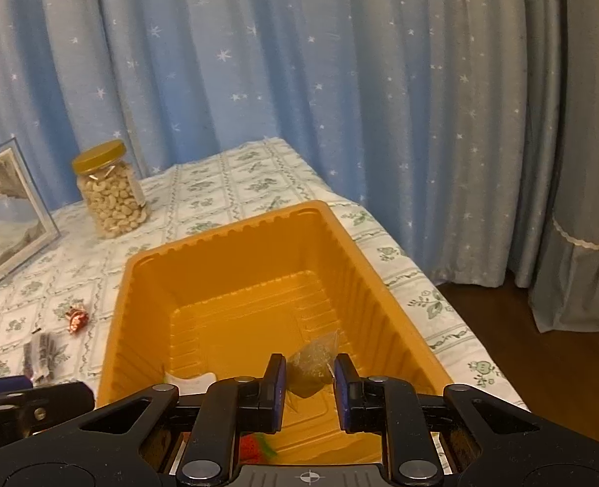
**Question:** Work out which of point (230, 39) and the dark greenish snack at (313, 367) is closer to the camera.
**Answer:** The dark greenish snack at (313, 367).

**Question:** Point (130, 250) and the dark greenish snack at (313, 367): distance? Round it.
**Answer:** Approximately 44 cm.

**Question:** Between point (554, 267) and point (73, 427), what's closest to the camera?
**Answer:** Point (73, 427).

**Question:** What depth does the camera see point (562, 202) at? Round it.
**Answer:** Approximately 97 cm.

